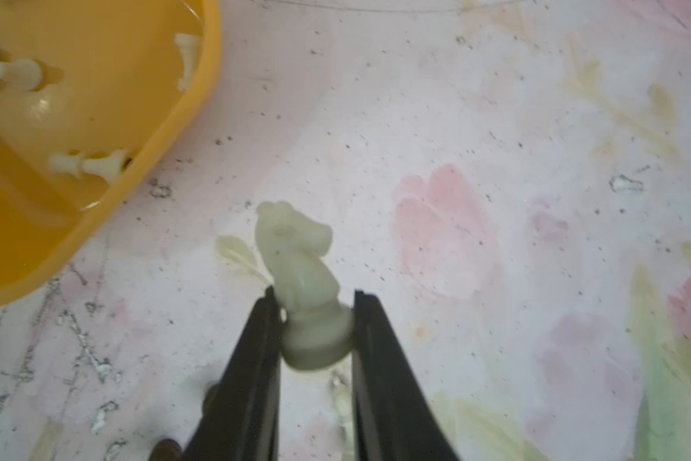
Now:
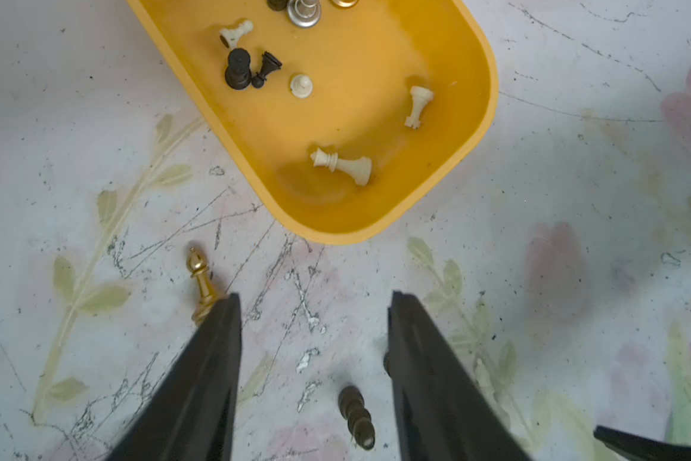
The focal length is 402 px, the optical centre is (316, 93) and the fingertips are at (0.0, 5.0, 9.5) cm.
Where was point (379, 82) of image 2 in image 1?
[142, 39]
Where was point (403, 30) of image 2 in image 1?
out of view
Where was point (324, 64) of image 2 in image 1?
[57, 36]
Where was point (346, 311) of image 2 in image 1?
[144, 349]
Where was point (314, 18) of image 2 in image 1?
out of view
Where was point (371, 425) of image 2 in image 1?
out of view
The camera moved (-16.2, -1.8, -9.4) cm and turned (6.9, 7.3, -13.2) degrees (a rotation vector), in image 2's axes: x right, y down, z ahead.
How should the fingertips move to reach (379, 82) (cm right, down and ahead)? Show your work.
In image 1: (142, 39)
Lens distortion: small
Corrected for the turn = (142, 39) rotated by (-6.9, -7.3, 13.2) degrees = (94, 39)
Disparity in x = 94 - 379 = -285 px
Pixels from centre = 94 - 316 = -222 px
Depth = (focal length * move right - pixels from centre * move ahead) / disparity = (402 * (-16.2) - (-222) * (-9.4)) / (-285) = (-6512.4 - 2086.8) / (-285) = -8599.2 / (-285) = 30.2 cm
Right of the camera = (x - centre x) * depth / focal length = (379 - 316) * 30.2 / 402 = 4.7 cm
Down from the camera = (y - centre y) * depth / focal length = (82 - 93) * 30.2 / 402 = -0.8 cm
From the fingertips = (right, down, depth) - fingertips = (4.7, -0.8, 30.2) - (0.0, 5.0, 9.5) = (4.7, -5.8, 20.7) cm
Between the fingers? no
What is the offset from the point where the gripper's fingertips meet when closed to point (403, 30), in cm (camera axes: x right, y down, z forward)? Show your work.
In image 1: out of view, so can't triangulate
Estimated depth ≈ 30.3 cm
Right of the camera ≈ 6.6 cm
Down from the camera ≈ -4.4 cm
From the fingertips = (right, down, depth) - fingertips = (6.6, -4.4, 30.3) - (0.0, 5.0, 9.5) = (6.6, -9.4, 20.8) cm
Between the fingers? no
